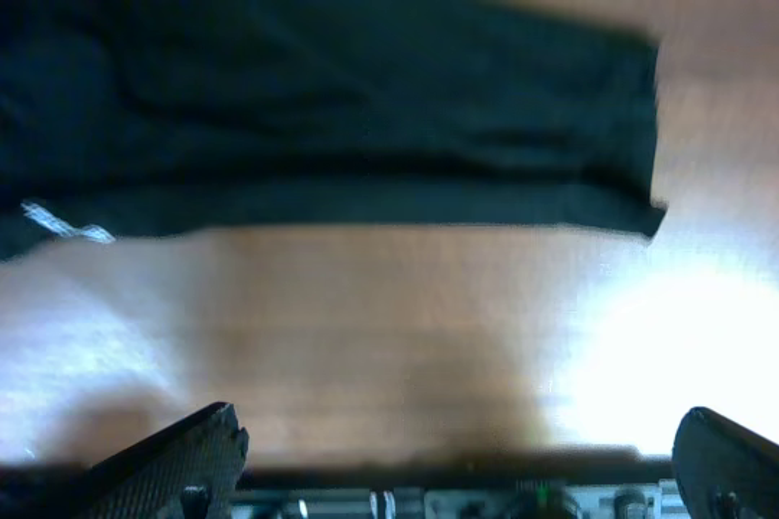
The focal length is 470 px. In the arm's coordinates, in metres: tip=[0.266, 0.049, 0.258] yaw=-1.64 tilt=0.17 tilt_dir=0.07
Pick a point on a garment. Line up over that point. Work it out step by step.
Garment: at (204, 113)
Where the gripper would land: (467, 215)
Offset right in the picture: about -0.192 m
Offset up in the picture: about 0.072 m
Picture right, in the arm's axes = (cos(yaw), sin(yaw)) = (cos(-1.64), sin(-1.64)) = (-0.069, -0.998)
Picture up, in the arm's axes = (-sin(yaw), cos(yaw)) = (0.998, -0.069)
Move = offset right * picture right + offset up * picture up = -0.192 * (-0.069, -0.998) + 0.072 * (0.998, -0.069) = (0.085, 0.187) m
New position = tip + move = (0.266, 0.049) + (0.085, 0.187) = (0.351, 0.236) m
Length of the move = sqrt(0.085^2 + 0.187^2) = 0.205 m
Lined up before moving (within 0.02 m)? 0.205 >= 0.02, so no
